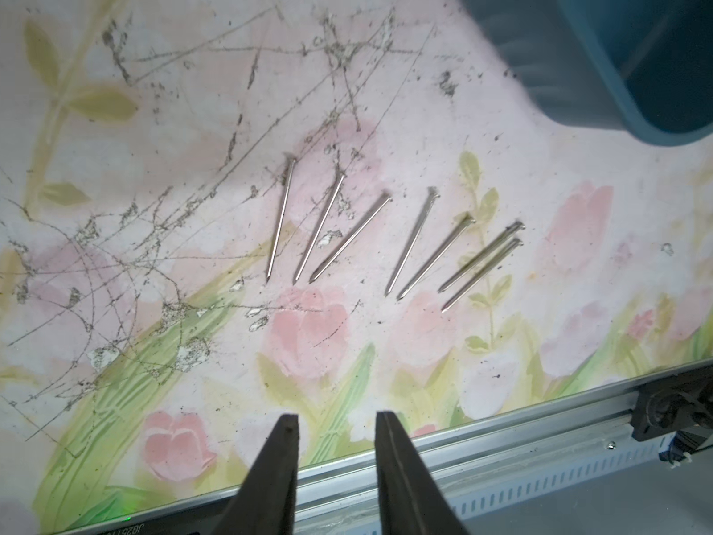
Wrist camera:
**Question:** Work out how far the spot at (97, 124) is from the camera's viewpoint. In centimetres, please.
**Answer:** 14.2 centimetres.

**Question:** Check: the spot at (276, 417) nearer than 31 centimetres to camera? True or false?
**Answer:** True.

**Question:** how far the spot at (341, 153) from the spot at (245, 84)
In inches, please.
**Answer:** 2.4 inches.

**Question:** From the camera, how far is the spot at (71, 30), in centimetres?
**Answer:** 12.8 centimetres.

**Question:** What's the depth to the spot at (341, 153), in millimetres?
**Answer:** 178 millimetres.

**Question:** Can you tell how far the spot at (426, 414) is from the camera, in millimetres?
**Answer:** 275 millimetres.

